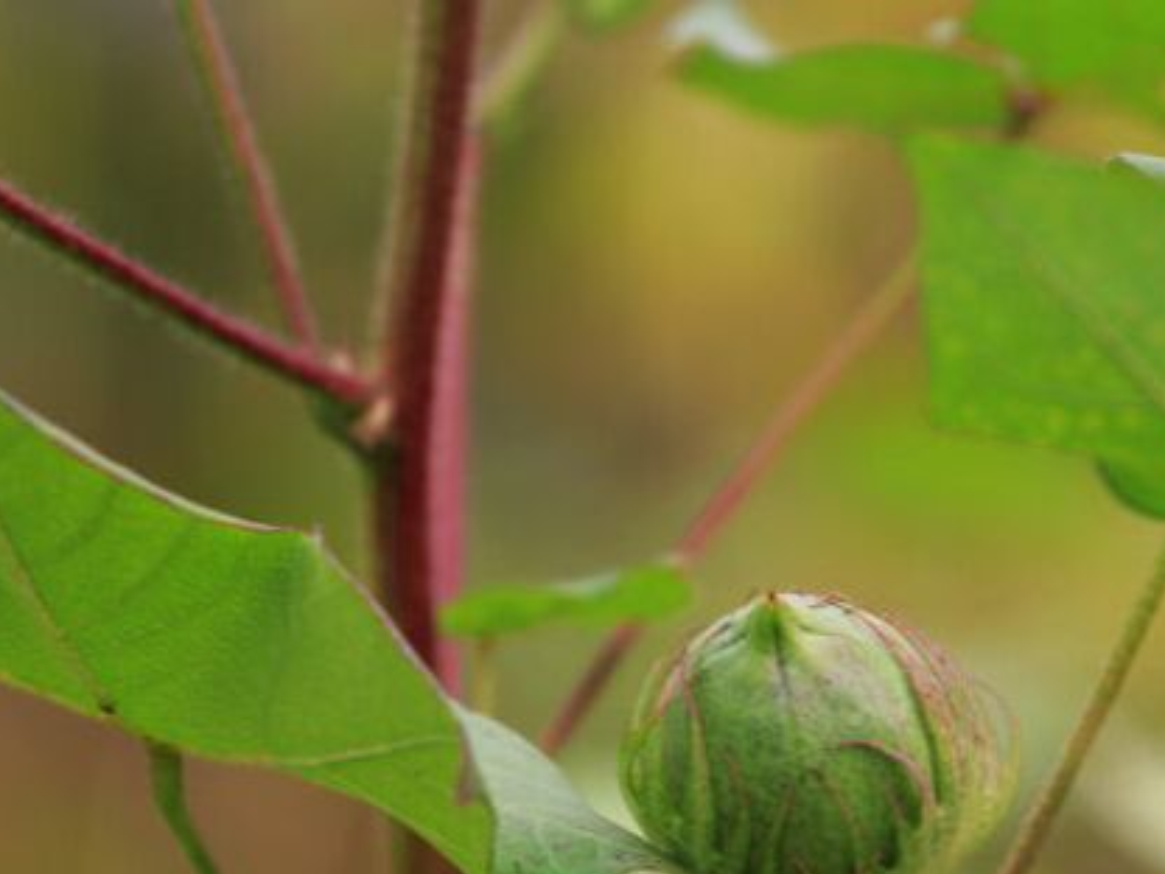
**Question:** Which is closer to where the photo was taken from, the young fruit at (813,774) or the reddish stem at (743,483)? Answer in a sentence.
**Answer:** Of the young fruit at (813,774) and the reddish stem at (743,483), nearest the camera position is the young fruit.

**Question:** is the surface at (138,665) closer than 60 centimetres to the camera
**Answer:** yes

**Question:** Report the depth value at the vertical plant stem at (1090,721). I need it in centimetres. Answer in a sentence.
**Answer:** The vertical plant stem at (1090,721) sits 32.8 centimetres from the camera.

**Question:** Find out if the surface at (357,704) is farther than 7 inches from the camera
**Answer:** yes

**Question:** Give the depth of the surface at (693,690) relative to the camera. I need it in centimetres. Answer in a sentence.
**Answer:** The estimated depth of the surface at (693,690) from the camera is 31.4 centimetres.

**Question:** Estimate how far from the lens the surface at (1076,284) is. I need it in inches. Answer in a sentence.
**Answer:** The surface at (1076,284) sits 11.9 inches from the camera.

